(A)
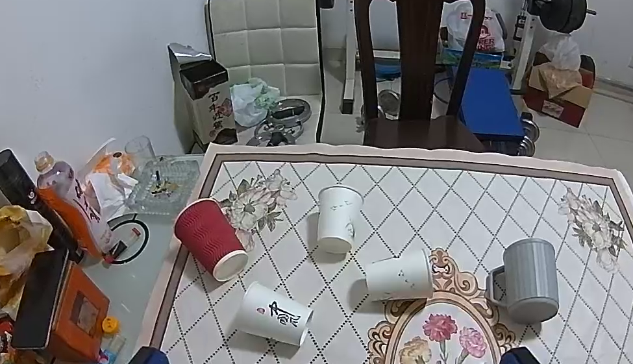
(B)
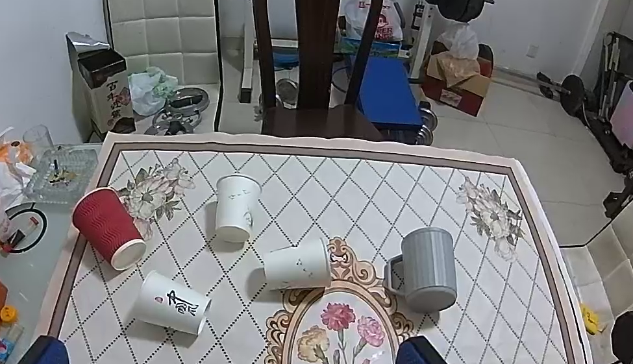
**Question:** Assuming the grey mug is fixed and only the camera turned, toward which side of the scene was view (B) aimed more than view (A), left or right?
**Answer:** right

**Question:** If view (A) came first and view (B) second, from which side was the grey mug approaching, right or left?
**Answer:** right

